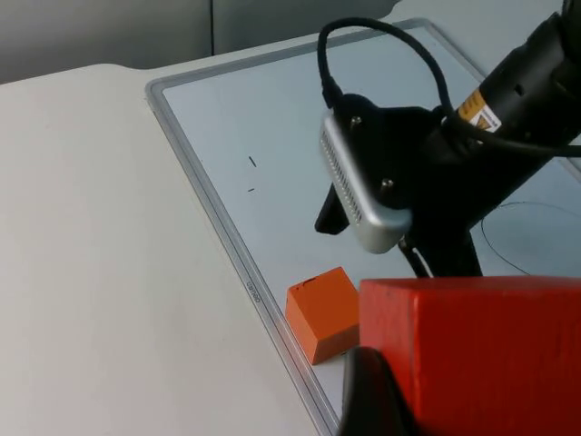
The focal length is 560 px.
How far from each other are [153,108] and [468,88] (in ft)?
1.22

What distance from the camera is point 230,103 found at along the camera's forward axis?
625mm

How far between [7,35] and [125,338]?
39.4cm

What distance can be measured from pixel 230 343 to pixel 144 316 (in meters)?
0.08

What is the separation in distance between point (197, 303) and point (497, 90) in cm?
29.8

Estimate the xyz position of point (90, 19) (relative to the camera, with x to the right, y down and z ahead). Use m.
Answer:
(-0.235, -0.242, 0.651)

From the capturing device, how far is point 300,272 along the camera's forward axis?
501 millimetres

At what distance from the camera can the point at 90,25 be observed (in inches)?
25.90

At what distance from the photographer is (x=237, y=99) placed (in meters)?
0.63

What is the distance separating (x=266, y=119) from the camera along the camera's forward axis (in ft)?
2.02

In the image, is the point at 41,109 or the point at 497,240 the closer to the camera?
the point at 497,240

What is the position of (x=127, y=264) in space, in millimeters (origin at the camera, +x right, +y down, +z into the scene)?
(-147, 32, 494)

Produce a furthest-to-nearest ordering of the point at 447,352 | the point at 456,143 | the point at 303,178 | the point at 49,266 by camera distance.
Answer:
1. the point at 303,178
2. the point at 49,266
3. the point at 456,143
4. the point at 447,352

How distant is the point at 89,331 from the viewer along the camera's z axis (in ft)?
1.49

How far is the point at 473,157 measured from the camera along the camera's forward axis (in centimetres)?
29.9

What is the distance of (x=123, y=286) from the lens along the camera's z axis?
0.48 meters

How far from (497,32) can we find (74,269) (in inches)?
24.66

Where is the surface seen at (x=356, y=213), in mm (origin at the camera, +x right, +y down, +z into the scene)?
(31, -7, 274)

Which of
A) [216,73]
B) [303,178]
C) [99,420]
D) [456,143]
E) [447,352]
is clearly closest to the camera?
[447,352]

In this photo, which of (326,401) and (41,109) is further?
(41,109)

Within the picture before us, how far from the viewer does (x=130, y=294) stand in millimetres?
478

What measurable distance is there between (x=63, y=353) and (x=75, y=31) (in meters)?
0.40

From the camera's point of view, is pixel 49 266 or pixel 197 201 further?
pixel 197 201
